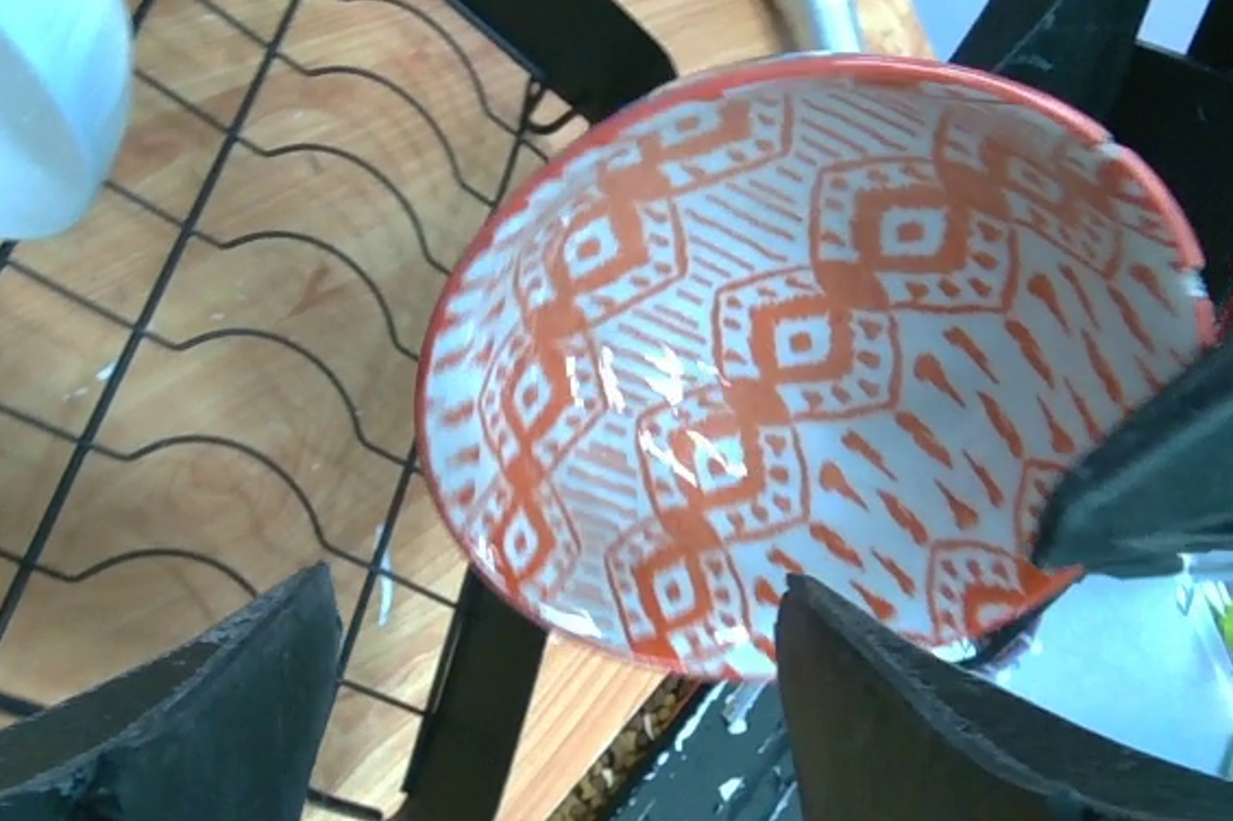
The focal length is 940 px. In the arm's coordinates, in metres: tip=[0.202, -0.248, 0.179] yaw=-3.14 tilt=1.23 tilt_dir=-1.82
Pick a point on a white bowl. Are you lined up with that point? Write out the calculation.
White bowl: pixel (7, 22)
Spot straight below the gripper: (224, 650)
Gap right in the image ≈ -0.085 m
Gap up in the image ≈ 0.097 m
Image right, in the arm's axes = (cos(yaw), sin(yaw)) = (cos(-3.14), sin(-3.14)) = (-1.000, -0.002)
Image up, in the arm's axes = (-sin(yaw), cos(yaw)) = (0.002, -1.000)
Move = gap right * image right + gap up * image up = -0.085 * (-1.000, -0.002) + 0.097 * (0.002, -1.000) = (0.085, -0.097) m
New position = tip + move = (0.202, -0.248) + (0.085, -0.097) = (0.287, -0.345) m
Length of the move = sqrt(0.085^2 + (-0.097)^2) = 0.129 m
Lined up (within 0.02 m)? 0.129 >= 0.02, so no
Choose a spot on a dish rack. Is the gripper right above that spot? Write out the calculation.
Dish rack: pixel (591, 62)
Spot straight below the gripper: (224, 650)
Gap right in the image ≈ 0.099 m
Gap up in the image ≈ 0.224 m
Image right, in the arm's axes = (cos(yaw), sin(yaw)) = (cos(-3.14), sin(-3.14)) = (-1.000, -0.002)
Image up, in the arm's axes = (-sin(yaw), cos(yaw)) = (0.002, -1.000)
Move = gap right * image right + gap up * image up = 0.099 * (-1.000, -0.002) + 0.224 * (0.002, -1.000) = (-0.099, -0.224) m
New position = tip + move = (0.202, -0.248) + (-0.099, -0.224) = (0.103, -0.472) m
Length of the move = sqrt((-0.099)^2 + (-0.224)^2) = 0.245 m
Lined up (within 0.02 m)? 0.245 >= 0.02, so no
